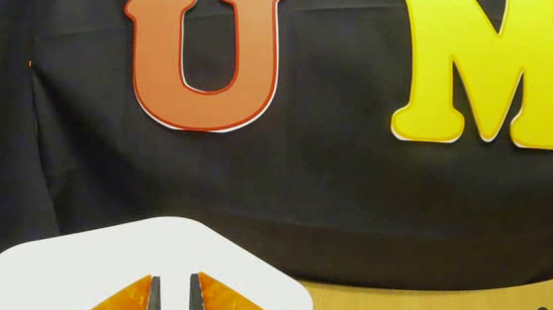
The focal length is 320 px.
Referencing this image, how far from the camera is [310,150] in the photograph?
47.0 centimetres

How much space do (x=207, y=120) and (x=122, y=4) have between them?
31.6 centimetres

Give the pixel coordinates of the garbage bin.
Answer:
[63, 272]

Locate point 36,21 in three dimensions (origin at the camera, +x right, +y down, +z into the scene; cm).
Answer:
(-51.2, -35.2, 49.4)

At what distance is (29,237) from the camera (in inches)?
22.17

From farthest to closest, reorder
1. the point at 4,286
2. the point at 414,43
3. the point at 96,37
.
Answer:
1. the point at 96,37
2. the point at 414,43
3. the point at 4,286

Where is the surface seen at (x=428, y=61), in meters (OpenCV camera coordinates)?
(0.222, -0.139, 0.390)

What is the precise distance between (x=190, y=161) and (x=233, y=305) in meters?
0.422

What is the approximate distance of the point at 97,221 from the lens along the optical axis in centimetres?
62.4

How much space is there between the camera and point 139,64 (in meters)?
0.498

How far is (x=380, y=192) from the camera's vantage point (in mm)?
457

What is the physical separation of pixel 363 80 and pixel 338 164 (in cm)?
14.0

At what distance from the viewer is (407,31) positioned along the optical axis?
39.2 cm

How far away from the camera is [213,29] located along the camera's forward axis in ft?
1.514

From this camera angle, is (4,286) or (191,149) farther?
(191,149)

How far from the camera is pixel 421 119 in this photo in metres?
0.412

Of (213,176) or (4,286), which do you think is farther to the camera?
(213,176)

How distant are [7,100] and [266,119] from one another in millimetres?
556
